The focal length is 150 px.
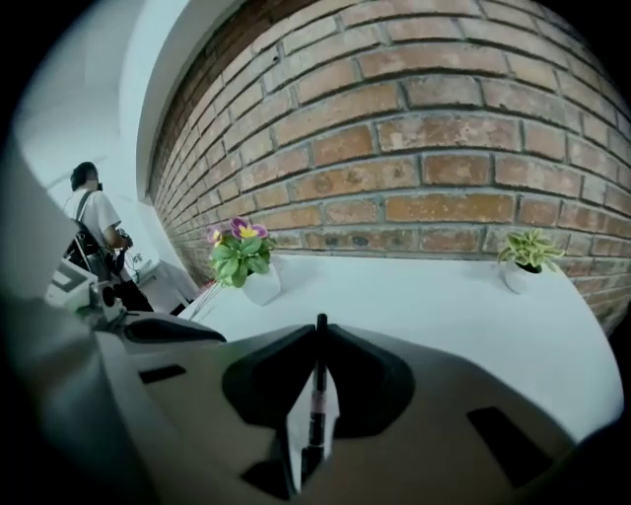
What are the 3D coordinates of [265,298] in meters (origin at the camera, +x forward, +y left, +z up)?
(0.247, 0.099, -0.083)

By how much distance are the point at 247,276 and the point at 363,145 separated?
273 mm

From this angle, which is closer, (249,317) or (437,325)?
(437,325)

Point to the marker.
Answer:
[316,395]

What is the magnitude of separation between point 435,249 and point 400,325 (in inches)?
6.46

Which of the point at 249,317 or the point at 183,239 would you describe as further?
the point at 183,239

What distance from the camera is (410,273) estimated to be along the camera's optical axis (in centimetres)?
23.1

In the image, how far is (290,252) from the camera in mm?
401

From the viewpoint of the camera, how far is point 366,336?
8.3cm

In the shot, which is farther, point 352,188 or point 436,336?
point 352,188

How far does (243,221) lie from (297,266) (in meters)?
0.16

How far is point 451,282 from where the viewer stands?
0.610 feet

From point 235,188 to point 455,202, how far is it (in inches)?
19.90

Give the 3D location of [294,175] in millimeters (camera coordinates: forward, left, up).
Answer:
(280, 56, 155)

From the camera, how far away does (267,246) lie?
21.3 cm

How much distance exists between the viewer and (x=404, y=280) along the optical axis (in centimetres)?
22.1

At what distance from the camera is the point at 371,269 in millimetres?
267

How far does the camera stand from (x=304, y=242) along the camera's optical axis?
0.36 m
